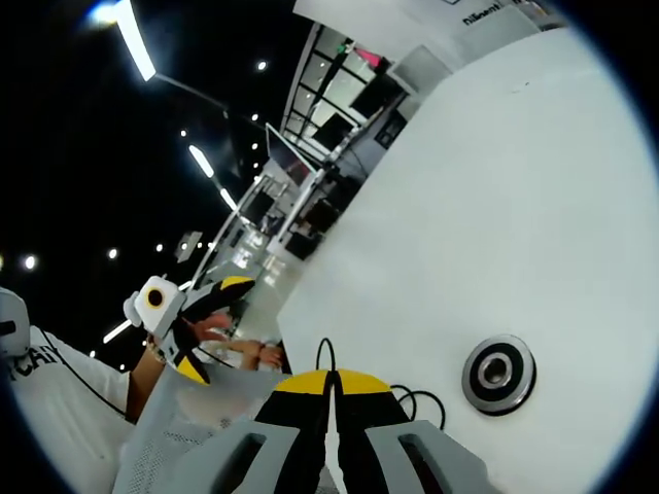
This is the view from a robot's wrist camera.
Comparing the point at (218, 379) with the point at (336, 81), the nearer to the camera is the point at (218, 379).
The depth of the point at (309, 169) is 0.627 m.
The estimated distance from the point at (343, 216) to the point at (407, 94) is 2.102 m.
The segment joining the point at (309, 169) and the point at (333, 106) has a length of 3.617 m.
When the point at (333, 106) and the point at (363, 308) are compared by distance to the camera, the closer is the point at (363, 308).
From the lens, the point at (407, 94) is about 1.663 m away.
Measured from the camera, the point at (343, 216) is 0.583 m away.
